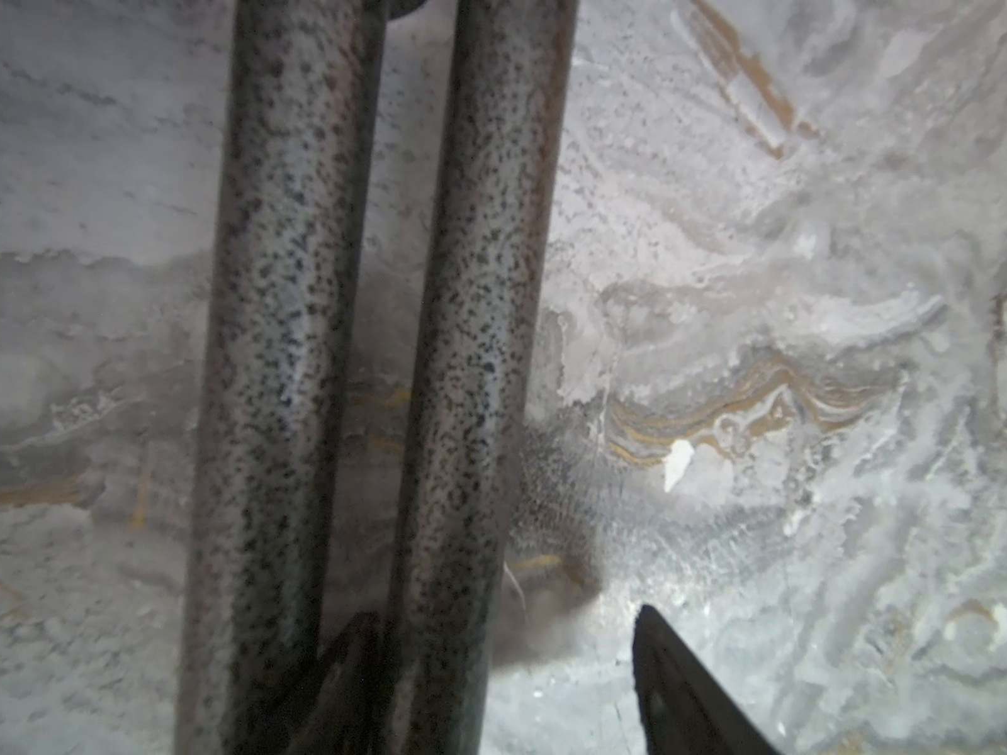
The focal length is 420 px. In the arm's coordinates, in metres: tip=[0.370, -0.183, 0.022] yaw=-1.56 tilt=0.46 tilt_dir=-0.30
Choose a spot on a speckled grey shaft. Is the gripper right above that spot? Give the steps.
Speckled grey shaft: at (513, 38)
Spot straight below the gripper: (501, 606)
Gap right in the image ~ -0.002 m
Gap up in the image ~ 0.104 m
Image right, in the arm's axes = (cos(yaw), sin(yaw)) = (cos(-1.56), sin(-1.56)) = (0.011, -1.000)
Image up, in the arm's axes = (-sin(yaw), cos(yaw)) = (1.000, 0.011)
Move = gap right * image right + gap up * image up = -0.002 * (0.011, -1.000) + 0.104 * (1.000, 0.011) = (0.104, 0.003) m
New position = tip + move = (0.370, -0.183) + (0.104, 0.003) = (0.474, -0.180) m
Distance to move = sqrt(0.104**2 + 0.003**2) = 0.104 m
Lined up (within 0.02 m)? 0.104 >= 0.02, so no
